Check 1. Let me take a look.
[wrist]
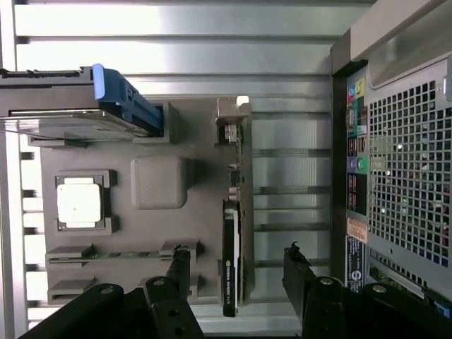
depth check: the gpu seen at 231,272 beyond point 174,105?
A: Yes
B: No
B
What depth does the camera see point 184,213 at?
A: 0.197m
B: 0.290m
B
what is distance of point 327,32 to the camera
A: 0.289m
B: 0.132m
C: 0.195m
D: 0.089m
A
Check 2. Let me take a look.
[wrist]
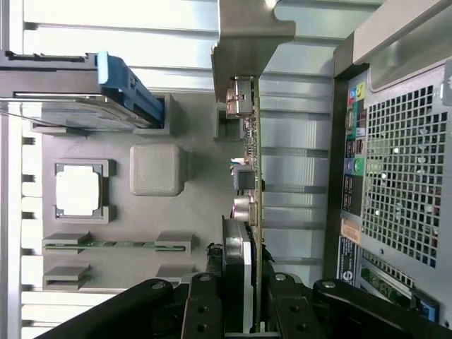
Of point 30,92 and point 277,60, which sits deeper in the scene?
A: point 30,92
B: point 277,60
B
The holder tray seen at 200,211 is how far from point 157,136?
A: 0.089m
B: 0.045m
A
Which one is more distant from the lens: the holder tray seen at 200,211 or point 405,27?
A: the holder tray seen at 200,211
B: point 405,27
A
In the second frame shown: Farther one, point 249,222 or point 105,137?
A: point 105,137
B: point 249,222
A
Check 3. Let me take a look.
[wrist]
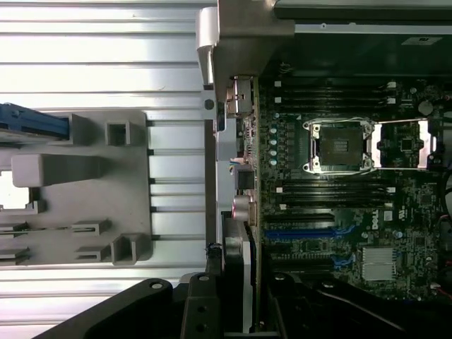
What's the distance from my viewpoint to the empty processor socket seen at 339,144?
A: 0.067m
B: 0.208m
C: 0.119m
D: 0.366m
D
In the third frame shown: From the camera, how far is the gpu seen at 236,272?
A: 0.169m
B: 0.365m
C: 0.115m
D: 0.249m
C
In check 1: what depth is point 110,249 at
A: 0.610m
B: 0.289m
B
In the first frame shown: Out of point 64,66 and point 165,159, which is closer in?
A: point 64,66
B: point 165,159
B
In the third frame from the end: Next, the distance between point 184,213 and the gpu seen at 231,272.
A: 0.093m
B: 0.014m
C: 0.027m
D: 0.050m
A
